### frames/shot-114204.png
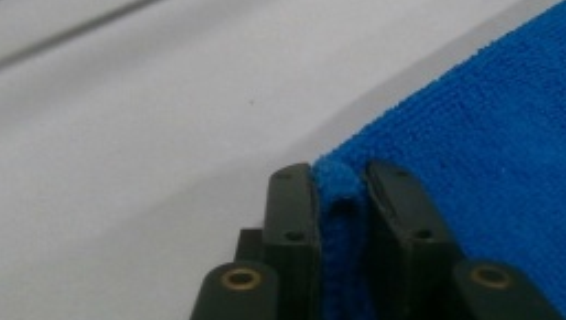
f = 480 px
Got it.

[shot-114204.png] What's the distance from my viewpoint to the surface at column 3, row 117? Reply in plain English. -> It's roughly 11.3 cm from the lens.
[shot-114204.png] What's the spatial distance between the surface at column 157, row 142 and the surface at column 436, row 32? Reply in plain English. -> Somewhere around 9.2 cm.
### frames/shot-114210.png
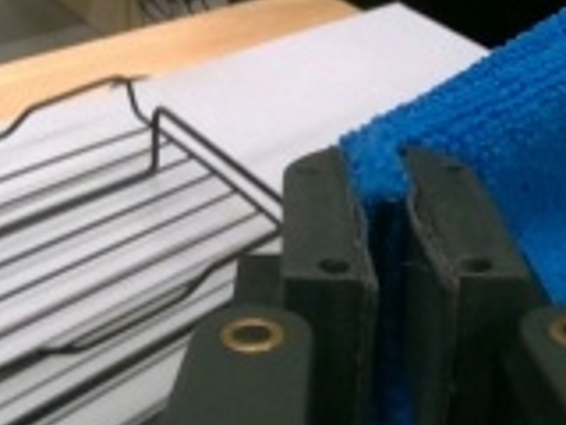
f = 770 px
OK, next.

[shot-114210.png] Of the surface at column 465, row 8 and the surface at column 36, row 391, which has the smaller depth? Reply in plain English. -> Looks like the surface at column 36, row 391.
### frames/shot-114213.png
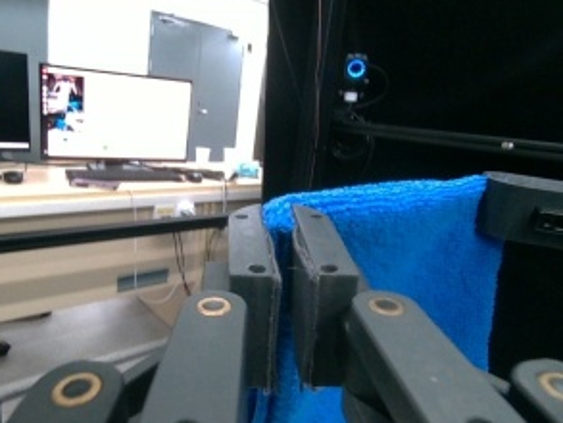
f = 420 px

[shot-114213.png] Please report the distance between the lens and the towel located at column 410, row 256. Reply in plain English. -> Depth: 16.8 cm.
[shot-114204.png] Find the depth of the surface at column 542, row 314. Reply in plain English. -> 5.9 cm from the camera.
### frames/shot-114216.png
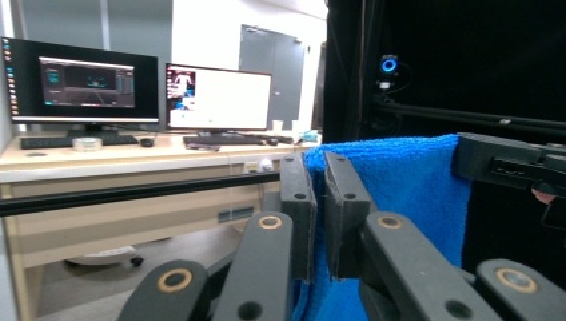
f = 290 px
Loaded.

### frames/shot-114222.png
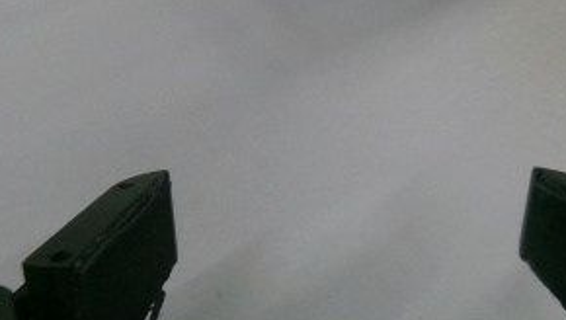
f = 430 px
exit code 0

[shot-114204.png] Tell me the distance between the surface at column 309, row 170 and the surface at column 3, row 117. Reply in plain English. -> ~7.5 cm
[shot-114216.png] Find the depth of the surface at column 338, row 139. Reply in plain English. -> 148.3 cm from the camera.
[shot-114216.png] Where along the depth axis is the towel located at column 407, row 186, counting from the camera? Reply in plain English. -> Its depth is about 16.1 cm.
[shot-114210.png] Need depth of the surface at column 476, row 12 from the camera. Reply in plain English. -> Roughly 140.8 cm.
